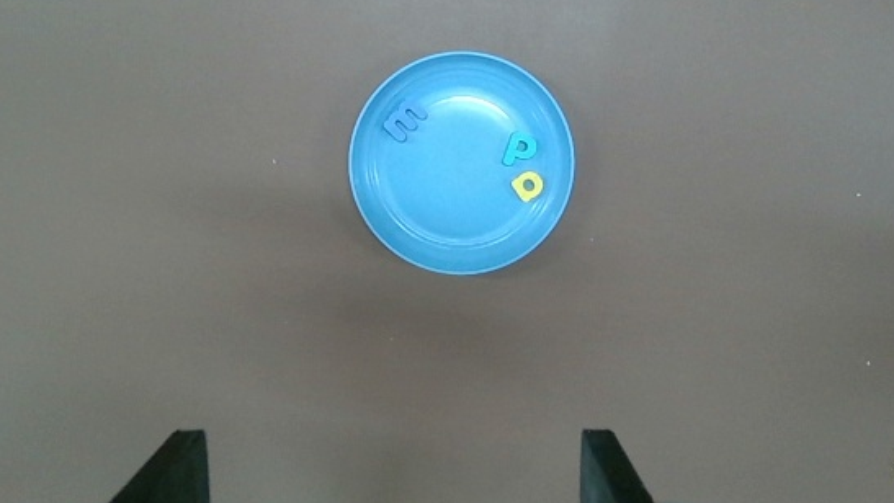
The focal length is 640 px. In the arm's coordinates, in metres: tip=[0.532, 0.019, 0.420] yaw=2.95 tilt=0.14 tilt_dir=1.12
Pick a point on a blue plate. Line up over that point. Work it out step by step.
Blue plate: at (448, 216)
Where the gripper would land: (441, 171)
Gap right in the picture ~ 0.007 m
Gap up in the picture ~ -0.041 m
Picture right, in the arm's axes = (cos(yaw), sin(yaw)) = (cos(2.95), sin(2.95)) = (-0.982, 0.190)
Picture up, in the arm's axes = (-sin(yaw), cos(yaw)) = (-0.190, -0.982)
Move = gap right * picture right + gap up * picture up = 0.007 * (-0.982, 0.190) + (-0.041) * (-0.190, -0.982) = (0.001, 0.042) m
Goal = tip + move = (0.532, 0.019) + (0.001, 0.042) = (0.533, 0.061) m
Length of the move = sqrt(0.001**2 + 0.042**2) = 0.042 m
Lined up to begin with (within 0.02 m)? 0.042 >= 0.02, so no
